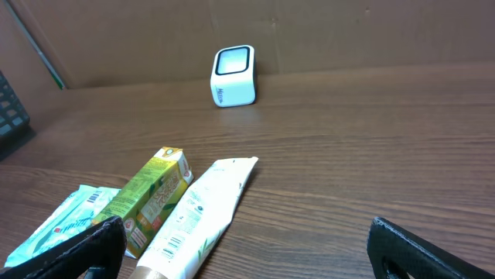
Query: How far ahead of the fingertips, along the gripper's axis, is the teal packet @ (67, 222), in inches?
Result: Approximately 6.8 inches.
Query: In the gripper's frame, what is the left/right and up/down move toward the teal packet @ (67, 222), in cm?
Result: Left by 22.9 centimeters / down by 15.8 centimeters.
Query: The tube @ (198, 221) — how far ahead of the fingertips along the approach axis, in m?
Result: Approximately 0.138 meters.
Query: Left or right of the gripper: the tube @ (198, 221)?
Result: Left.
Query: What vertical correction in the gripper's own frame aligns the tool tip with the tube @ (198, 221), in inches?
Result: Down by 4.9 inches.
